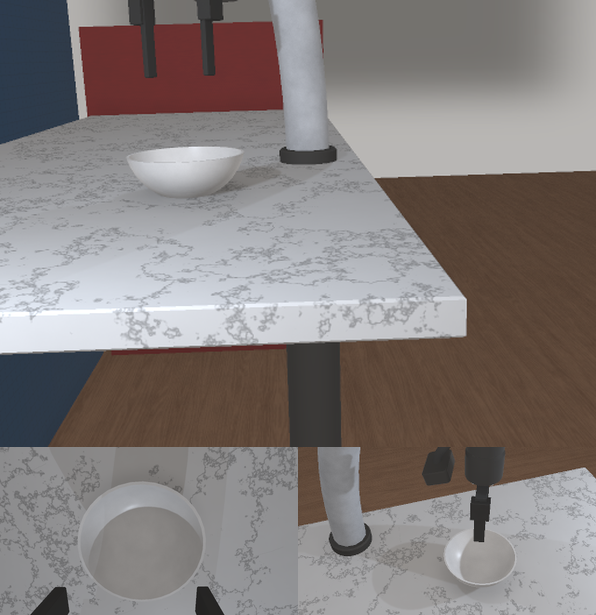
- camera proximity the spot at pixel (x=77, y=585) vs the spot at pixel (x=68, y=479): the spot at pixel (x=68, y=479)
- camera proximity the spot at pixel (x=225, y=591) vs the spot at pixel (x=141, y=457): the spot at pixel (x=141, y=457)
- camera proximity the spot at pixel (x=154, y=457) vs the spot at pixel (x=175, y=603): the spot at pixel (x=154, y=457)
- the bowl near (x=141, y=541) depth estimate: 24.1 centimetres
